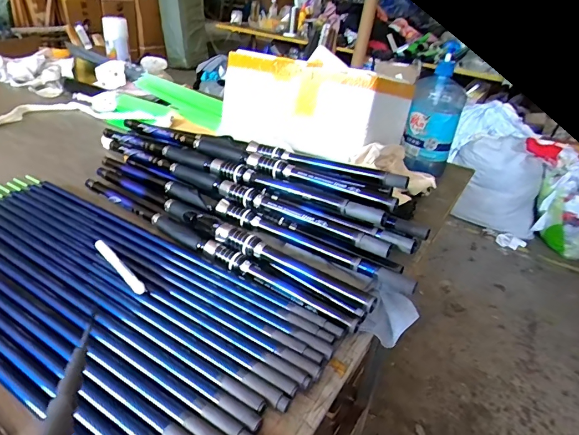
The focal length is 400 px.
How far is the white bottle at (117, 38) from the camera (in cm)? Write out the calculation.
Edge pixels: (114, 16), (118, 60)
Real size ≈ 13.1 cm
Apparent size = √((118 − 114)² + (60 − 16)²) = 44 px
Depth = focal length × real size ÷ apparent size = 400 × 13.1 ÷ 44 = 119.1 cm
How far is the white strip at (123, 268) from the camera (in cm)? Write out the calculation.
Edge pixels: (95, 241), (144, 293)
Real size ≈ 8.9 cm
Apparent size = √((144 − 95)² + (293 − 241)²) = 71 px
Depth = focal length × real size ÷ apparent size = 400 × 8.9 ÷ 71 = 50.1 cm
